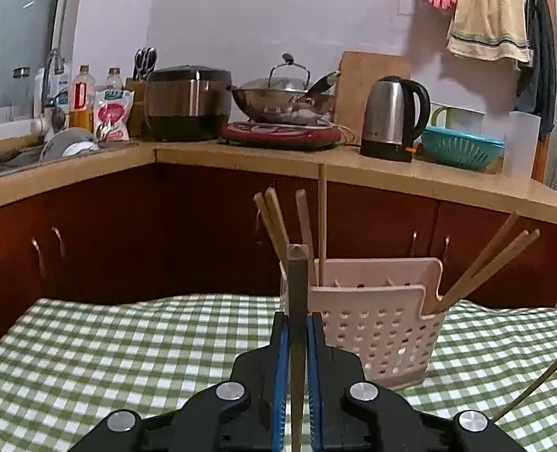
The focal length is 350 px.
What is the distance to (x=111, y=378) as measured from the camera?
354 millimetres

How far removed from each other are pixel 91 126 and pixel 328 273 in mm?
1036

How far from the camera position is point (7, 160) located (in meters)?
0.74

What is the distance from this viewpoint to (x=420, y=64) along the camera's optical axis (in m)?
1.09

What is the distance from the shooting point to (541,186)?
852 mm

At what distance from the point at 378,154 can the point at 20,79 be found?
127.2cm

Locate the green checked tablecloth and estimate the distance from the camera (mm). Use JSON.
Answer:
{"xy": [100, 371], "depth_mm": 363}

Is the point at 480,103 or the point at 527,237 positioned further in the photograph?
the point at 480,103

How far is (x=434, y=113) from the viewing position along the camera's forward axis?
95.1 cm

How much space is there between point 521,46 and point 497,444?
1.28 m

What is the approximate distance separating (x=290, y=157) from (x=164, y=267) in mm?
510

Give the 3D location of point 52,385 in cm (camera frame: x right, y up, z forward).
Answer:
(-27.2, -18.5, 32.1)

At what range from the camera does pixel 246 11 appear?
1250 millimetres

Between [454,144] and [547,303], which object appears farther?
[454,144]

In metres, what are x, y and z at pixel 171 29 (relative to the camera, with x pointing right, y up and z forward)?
(-0.503, 0.909, 1.382)

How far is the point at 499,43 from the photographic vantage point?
0.88m

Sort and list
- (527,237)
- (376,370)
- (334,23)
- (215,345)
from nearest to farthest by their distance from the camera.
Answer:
(527,237)
(376,370)
(215,345)
(334,23)

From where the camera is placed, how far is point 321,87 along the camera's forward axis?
2.563 ft

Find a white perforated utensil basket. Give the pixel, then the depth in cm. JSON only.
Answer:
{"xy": [378, 331], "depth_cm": 32.9}
